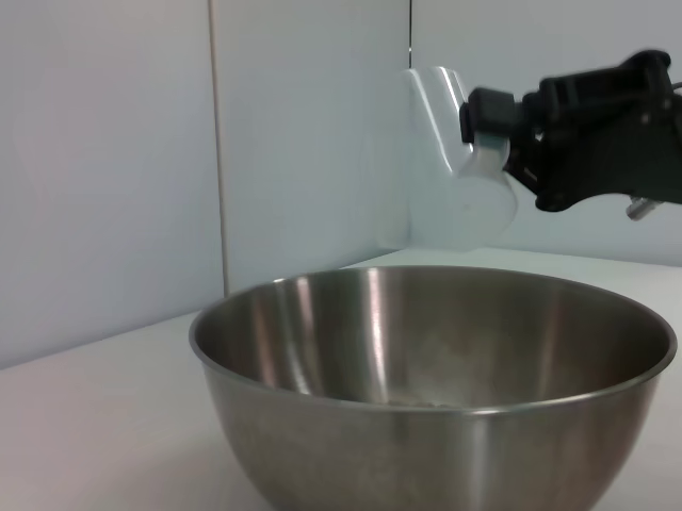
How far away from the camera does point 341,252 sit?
87.4 cm

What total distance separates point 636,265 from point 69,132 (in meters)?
0.677

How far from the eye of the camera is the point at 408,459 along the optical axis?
0.214 m

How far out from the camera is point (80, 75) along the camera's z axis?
0.530m

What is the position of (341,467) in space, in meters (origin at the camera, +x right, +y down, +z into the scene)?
(0.003, 0.072, 0.223)

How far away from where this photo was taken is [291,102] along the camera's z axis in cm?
73.8

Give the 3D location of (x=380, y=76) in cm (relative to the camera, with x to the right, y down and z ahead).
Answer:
(6.3, -24.5, 87.3)

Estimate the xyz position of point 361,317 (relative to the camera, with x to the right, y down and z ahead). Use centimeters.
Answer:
(1.7, 3.7, 40.2)

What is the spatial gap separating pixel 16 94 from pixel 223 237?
0.253 metres

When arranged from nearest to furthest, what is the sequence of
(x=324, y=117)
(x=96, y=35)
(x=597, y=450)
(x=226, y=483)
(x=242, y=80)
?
(x=597, y=450)
(x=226, y=483)
(x=96, y=35)
(x=242, y=80)
(x=324, y=117)

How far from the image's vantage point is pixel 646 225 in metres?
0.834

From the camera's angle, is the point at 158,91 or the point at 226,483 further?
the point at 158,91

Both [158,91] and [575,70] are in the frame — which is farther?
[575,70]

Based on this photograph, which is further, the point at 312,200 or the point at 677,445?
the point at 312,200

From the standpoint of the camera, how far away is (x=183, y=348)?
55.0 centimetres

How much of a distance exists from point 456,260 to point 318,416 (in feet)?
2.269

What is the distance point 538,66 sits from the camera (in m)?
0.852

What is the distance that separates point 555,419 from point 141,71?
48.5 cm

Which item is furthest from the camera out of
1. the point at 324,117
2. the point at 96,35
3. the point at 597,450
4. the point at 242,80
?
the point at 324,117

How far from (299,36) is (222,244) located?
0.250m

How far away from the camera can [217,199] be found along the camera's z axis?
26.56 inches

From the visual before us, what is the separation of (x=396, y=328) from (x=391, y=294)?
0.022 meters

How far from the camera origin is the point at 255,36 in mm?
676
